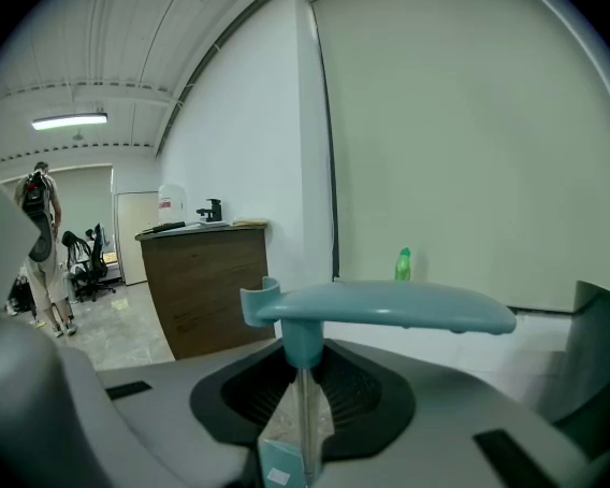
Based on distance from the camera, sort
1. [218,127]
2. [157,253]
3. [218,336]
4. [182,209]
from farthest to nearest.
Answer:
1. [182,209]
2. [218,127]
3. [218,336]
4. [157,253]

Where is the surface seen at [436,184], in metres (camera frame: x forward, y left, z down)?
(0.480, -0.479, -0.224)

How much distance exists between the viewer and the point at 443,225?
0.486 metres

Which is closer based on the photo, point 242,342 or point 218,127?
point 242,342

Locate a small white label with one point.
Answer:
[277,476]

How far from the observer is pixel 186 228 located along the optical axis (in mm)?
486

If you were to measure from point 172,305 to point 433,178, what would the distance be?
3.318 feet

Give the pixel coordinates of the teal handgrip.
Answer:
[389, 303]

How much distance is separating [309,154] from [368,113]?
0.336 metres

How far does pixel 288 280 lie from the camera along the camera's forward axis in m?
0.690

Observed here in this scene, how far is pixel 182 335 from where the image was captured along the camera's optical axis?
0.430 m

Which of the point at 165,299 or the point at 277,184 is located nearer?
the point at 165,299

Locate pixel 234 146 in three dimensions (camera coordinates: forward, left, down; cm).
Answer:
(83.9, 41.2, -58.2)

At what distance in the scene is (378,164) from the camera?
602 millimetres

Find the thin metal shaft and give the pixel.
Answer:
(304,421)

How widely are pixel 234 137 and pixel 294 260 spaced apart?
0.829m

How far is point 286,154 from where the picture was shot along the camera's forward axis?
2.005 ft

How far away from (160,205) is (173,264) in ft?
5.413

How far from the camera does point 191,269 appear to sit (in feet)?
1.568

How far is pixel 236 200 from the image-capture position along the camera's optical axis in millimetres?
865
